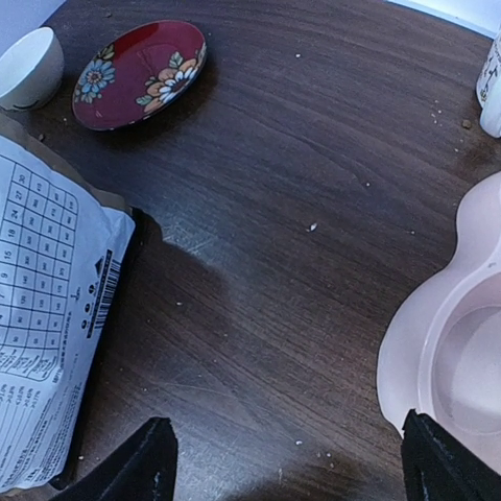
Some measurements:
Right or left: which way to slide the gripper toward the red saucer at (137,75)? left
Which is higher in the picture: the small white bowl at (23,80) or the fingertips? the small white bowl at (23,80)
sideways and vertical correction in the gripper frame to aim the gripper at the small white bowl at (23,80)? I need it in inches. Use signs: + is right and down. (-11.2, -5.5)
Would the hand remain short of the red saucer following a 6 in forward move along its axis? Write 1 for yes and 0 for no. 1
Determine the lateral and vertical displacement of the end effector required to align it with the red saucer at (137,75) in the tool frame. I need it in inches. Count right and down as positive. (-6.2, -4.9)
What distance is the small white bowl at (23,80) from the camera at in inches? 11.1
